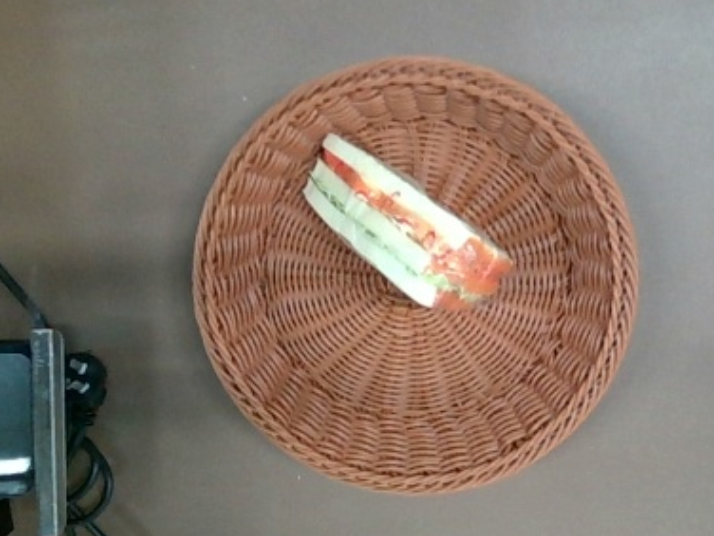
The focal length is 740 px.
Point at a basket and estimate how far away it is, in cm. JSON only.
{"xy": [392, 394], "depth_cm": 54.2}
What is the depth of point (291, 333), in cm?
53.7
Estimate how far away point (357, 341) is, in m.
0.534
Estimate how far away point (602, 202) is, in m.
0.460
